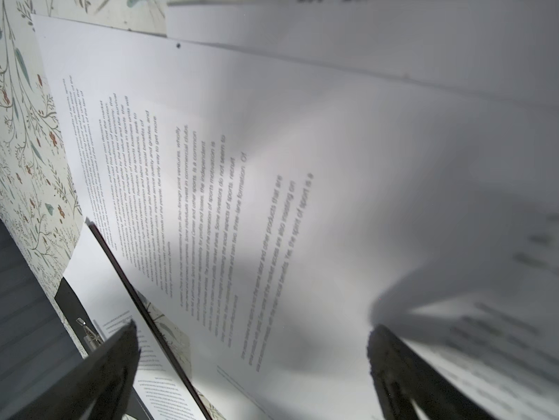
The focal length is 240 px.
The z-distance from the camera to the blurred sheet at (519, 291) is 7.7 cm.
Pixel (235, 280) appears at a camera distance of 14.3 cm.
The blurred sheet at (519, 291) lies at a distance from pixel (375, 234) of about 4.0 cm.
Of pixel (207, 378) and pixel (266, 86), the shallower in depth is pixel (266, 86).
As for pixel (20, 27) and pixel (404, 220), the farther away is pixel (20, 27).
